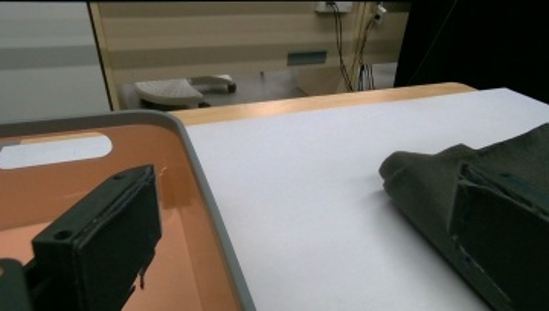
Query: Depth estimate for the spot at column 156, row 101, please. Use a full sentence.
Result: The camera is separated from the spot at column 156, row 101 by 179.4 centimeters.
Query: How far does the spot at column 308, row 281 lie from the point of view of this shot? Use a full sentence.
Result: Relative to the camera, the spot at column 308, row 281 sits at a depth of 23.9 centimeters.
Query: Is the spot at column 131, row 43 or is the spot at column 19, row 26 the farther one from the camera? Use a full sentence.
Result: Of the spot at column 131, row 43 and the spot at column 19, row 26, the camera is farther from the spot at column 131, row 43.
